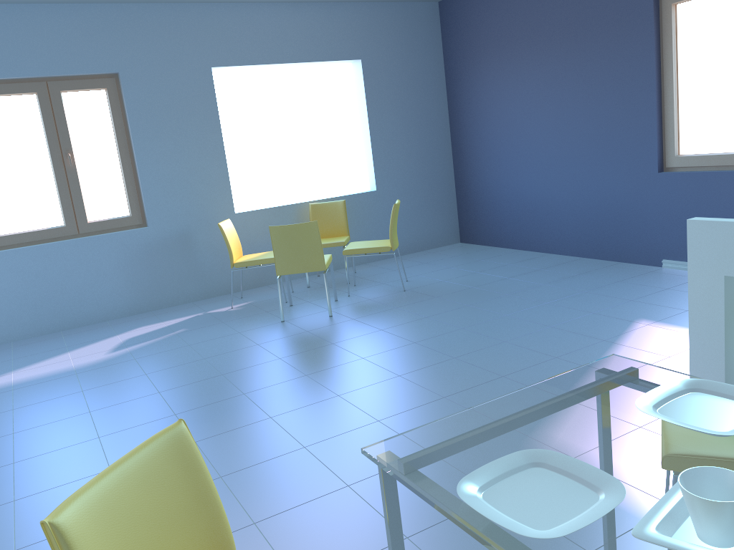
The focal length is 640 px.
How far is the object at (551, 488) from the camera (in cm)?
101.3
